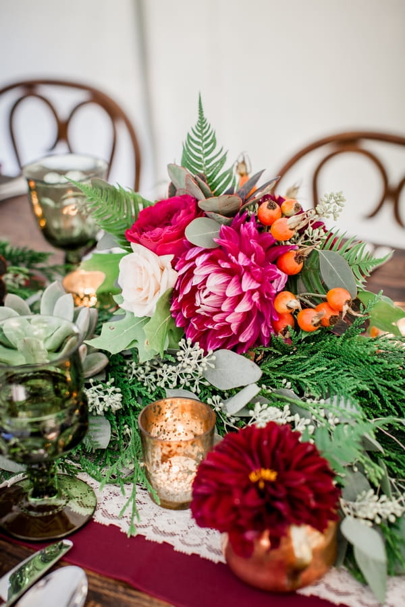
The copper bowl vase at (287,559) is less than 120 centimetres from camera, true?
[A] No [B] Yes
[B]
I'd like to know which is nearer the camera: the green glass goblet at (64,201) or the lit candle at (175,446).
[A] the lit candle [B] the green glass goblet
[A]
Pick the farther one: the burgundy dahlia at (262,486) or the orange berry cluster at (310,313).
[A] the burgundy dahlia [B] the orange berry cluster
[B]
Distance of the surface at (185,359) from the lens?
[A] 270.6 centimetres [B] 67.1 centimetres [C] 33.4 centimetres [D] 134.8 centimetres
[B]
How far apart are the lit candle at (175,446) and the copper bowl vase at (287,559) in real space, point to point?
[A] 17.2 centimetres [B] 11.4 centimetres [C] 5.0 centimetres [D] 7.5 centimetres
[B]
